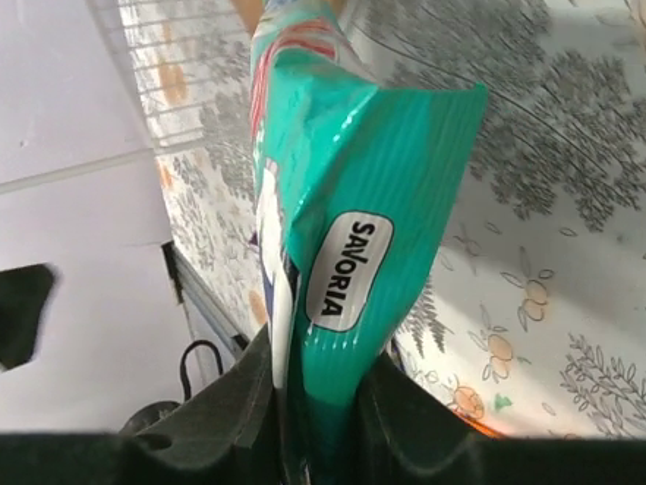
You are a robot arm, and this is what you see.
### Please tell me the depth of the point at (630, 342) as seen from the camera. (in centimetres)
About 17 cm

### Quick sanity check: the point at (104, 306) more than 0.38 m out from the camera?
Yep

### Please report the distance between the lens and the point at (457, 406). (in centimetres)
About 27 cm

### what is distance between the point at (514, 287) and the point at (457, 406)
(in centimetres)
About 8 cm

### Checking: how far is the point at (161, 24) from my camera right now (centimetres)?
About 47 cm

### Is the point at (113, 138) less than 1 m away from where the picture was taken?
Yep

